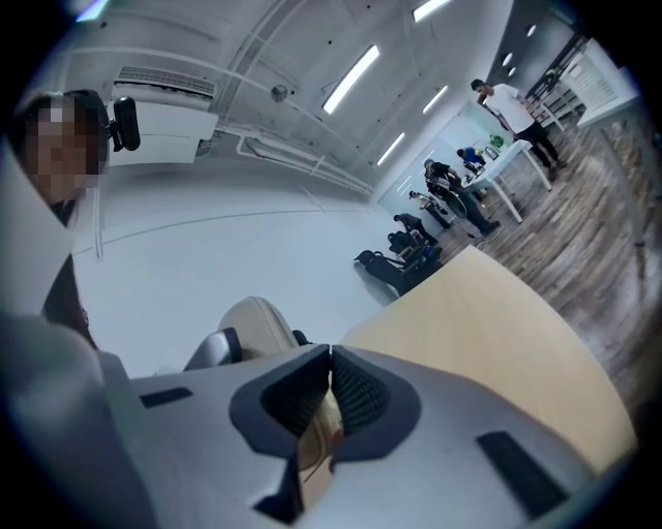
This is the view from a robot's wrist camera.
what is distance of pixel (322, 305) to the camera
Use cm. 121.1 cm
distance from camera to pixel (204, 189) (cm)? 118.6 cm
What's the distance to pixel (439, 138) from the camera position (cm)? 339.7 cm
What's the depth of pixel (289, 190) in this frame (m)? 2.187 m
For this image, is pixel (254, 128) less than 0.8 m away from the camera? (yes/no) No
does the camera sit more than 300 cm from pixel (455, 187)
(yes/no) No
